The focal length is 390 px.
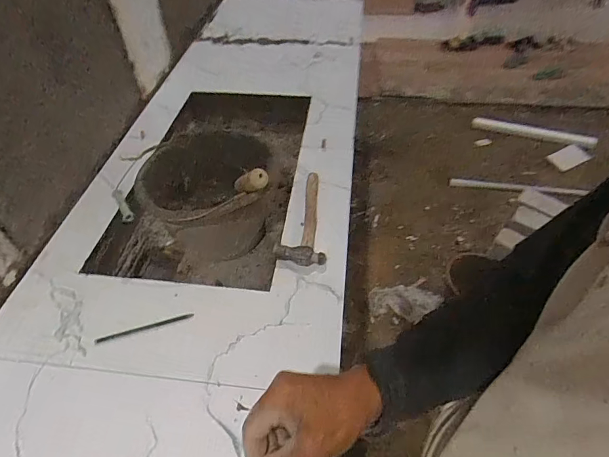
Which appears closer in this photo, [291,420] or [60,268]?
[291,420]

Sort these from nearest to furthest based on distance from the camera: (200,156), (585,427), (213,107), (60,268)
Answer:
(585,427)
(60,268)
(200,156)
(213,107)

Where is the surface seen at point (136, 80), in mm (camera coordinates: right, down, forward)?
(-457, -403, 1061)

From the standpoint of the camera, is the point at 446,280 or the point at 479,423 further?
the point at 446,280

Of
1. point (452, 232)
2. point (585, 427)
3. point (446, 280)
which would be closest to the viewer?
point (585, 427)

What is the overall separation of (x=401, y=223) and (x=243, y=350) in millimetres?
1357

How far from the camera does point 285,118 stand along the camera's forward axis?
127.0cm

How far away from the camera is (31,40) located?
0.77 meters

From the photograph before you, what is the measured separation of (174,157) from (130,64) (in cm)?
35.8

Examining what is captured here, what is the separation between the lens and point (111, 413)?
566 mm

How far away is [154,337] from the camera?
0.64 m

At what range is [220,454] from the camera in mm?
527

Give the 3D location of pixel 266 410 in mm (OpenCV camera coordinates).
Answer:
(-33, 157, 336)

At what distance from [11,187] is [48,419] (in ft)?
1.37

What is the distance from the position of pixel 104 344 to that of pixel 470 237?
1.59m

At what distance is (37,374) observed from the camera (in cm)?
61.1

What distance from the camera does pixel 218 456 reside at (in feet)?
1.73

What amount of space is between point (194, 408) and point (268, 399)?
282 mm

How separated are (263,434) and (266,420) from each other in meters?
0.01

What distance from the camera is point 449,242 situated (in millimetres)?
1792

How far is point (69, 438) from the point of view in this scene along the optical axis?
1.792 feet

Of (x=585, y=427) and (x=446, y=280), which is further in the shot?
(x=446, y=280)

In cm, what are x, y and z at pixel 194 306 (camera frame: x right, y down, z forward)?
(-19.2, 13.7, 67.9)
